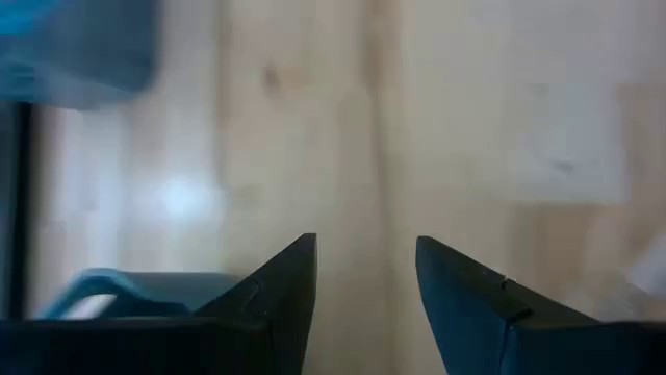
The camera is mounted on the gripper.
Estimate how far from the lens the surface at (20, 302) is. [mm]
Looks like 315 mm.
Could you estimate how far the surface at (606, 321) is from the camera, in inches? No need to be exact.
Around 5 in.
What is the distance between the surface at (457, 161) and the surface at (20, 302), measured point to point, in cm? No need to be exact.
Estimated: 41 cm.
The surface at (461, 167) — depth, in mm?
Depth: 162 mm.
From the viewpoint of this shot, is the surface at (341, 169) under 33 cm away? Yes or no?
yes
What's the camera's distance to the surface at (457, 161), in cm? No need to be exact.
16 cm or so.
